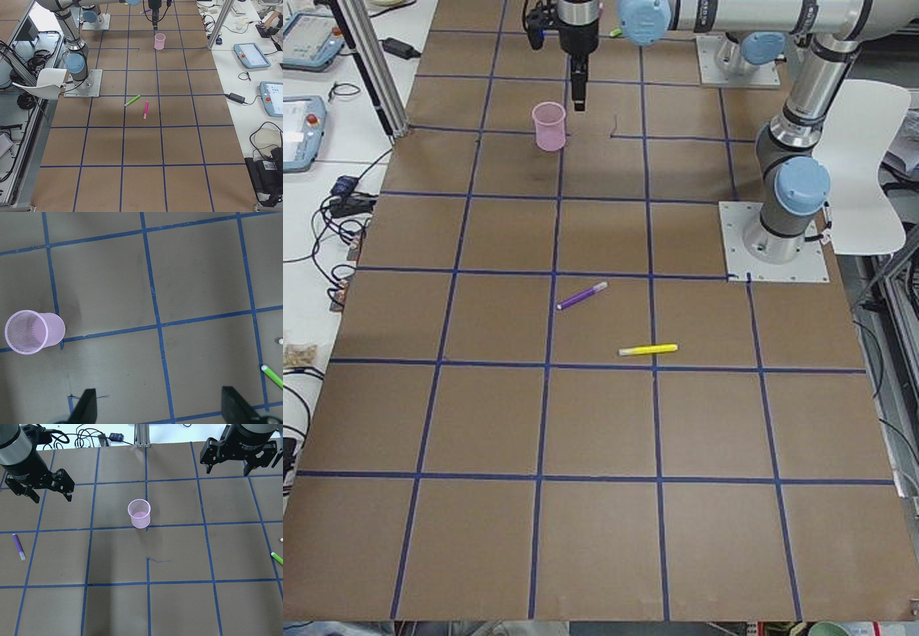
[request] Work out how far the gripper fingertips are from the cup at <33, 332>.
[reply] ~0.450 metres
